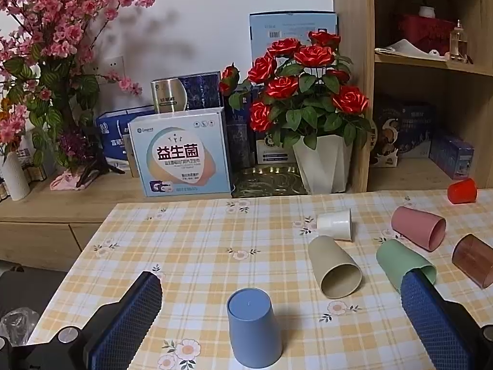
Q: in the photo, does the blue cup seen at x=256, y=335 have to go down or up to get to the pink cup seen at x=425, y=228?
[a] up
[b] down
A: [a]
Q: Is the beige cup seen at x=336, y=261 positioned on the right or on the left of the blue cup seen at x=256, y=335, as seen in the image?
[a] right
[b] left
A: [a]
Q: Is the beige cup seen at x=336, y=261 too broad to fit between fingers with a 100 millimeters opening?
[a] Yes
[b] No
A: [b]
